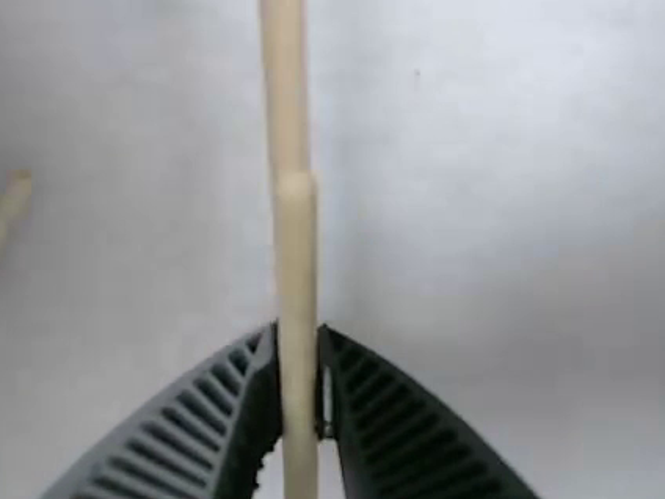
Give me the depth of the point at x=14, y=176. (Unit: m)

0.133 m from the camera.

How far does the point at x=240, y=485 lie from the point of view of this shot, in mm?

It's roughly 100 mm from the lens.

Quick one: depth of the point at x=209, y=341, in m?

Close to 0.156 m.

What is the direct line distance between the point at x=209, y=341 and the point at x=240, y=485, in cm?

Around 6.0 cm.

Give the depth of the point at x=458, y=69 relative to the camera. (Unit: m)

0.125 m from the camera.

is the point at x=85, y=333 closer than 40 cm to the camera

yes

